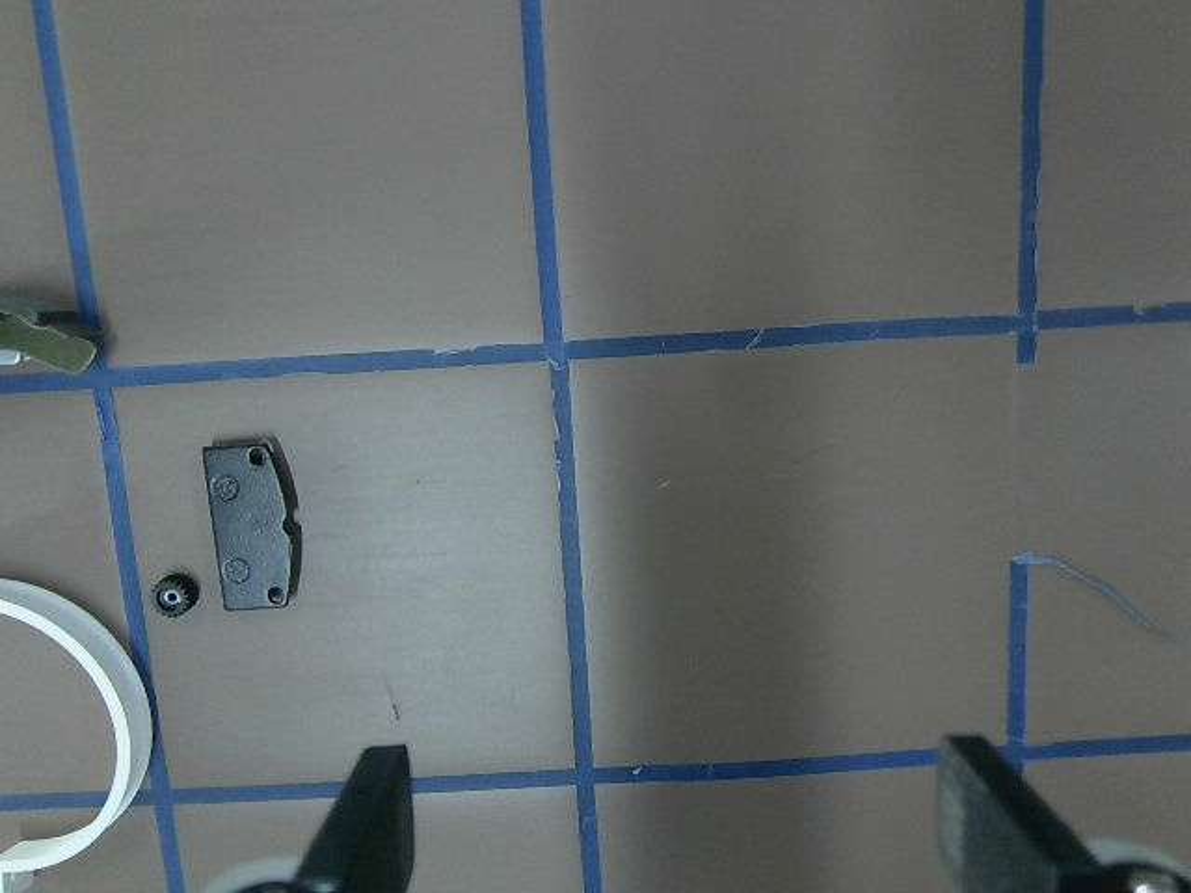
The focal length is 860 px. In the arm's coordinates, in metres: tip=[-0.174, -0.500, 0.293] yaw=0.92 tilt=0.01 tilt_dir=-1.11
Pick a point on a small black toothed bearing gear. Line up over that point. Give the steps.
Small black toothed bearing gear: at (175, 594)
Where the gripper would land: (629, 490)
Offset right in the picture ≈ -0.245 m
Offset up in the picture ≈ -0.052 m
Picture right, in the arm's axes = (cos(yaw), sin(yaw)) = (cos(0.92), sin(0.92)) = (0.606, 0.796)
Picture up, in the arm's axes = (-sin(yaw), cos(yaw)) = (-0.796, 0.606)
Move = offset right × picture right + offset up × picture up = -0.245 × (0.606, 0.796) + (-0.052) × (-0.796, 0.606) = (-0.107, -0.227) m
Goal = tip + move = (-0.174, -0.500) + (-0.107, -0.227) = (-0.281, -0.727) m
Length of the move = √((-0.107)² + (-0.227)²) = 0.251 m
Lined up to begin with (within 0.02 m)? 0.251 ≥ 0.02, so no
